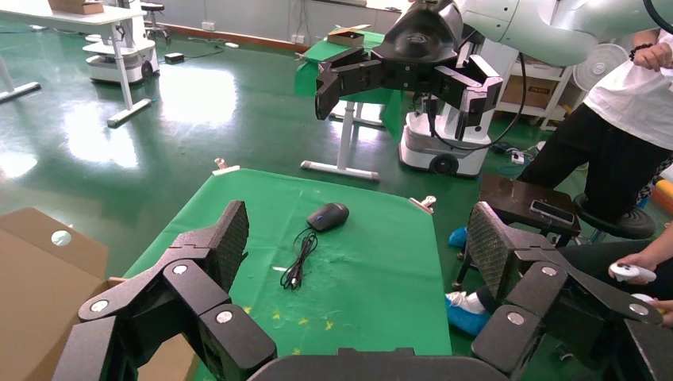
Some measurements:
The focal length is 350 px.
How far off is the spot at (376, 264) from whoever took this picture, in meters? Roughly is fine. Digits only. 0.70
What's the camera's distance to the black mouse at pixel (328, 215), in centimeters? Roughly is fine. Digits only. 76
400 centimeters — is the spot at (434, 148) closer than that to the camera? yes
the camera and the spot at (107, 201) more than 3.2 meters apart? no
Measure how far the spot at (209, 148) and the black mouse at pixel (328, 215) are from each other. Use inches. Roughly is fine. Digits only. 70
